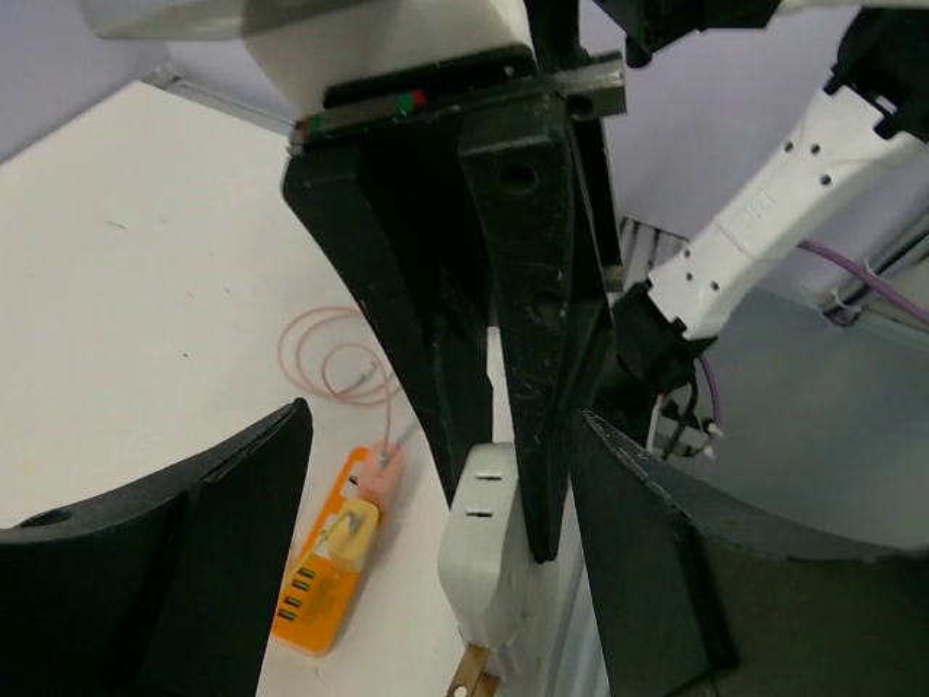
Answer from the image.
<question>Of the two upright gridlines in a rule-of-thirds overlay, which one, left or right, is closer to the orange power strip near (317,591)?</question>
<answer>Left</answer>
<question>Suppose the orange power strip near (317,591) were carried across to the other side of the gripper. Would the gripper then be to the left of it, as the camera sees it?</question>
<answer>Yes</answer>
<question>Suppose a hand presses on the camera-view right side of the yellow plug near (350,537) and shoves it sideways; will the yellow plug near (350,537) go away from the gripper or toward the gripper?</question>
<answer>Away from the gripper</answer>
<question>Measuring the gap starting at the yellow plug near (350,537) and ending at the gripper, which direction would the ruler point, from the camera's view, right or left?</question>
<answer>Right</answer>
